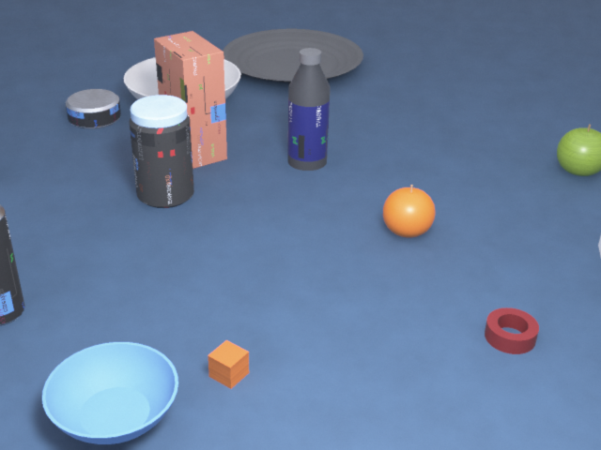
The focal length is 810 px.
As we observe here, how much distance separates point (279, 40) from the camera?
1585 millimetres

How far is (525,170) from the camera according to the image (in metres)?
1.194

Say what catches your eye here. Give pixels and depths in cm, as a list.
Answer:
- bottle (308,113): 113.0 cm
- plate (283,52): 155.3 cm
- cube (228,364): 79.5 cm

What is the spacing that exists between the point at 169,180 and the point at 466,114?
0.543 metres

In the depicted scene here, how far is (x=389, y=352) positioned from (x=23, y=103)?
2.695ft

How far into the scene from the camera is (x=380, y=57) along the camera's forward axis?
1551 millimetres

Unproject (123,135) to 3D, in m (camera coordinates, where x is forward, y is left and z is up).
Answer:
(1.263, 0.277, 0.140)

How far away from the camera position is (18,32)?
1.638 meters

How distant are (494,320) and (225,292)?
0.300m

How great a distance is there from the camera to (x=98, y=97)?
1.298 metres

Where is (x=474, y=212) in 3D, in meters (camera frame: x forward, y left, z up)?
(1.094, -0.232, 0.017)

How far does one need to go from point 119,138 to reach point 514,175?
596mm

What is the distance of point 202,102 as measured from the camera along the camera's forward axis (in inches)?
44.58

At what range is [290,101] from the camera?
1.138 m

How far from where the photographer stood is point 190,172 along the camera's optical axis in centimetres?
108.0
